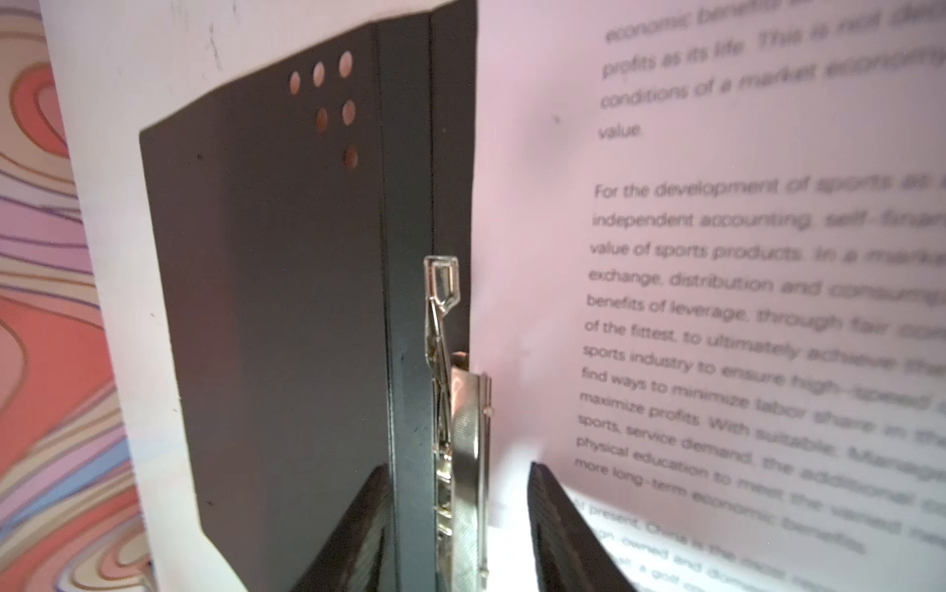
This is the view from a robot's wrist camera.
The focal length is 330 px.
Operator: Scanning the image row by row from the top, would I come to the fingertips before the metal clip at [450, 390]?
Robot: no
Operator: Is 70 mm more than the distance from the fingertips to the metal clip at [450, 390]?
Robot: yes
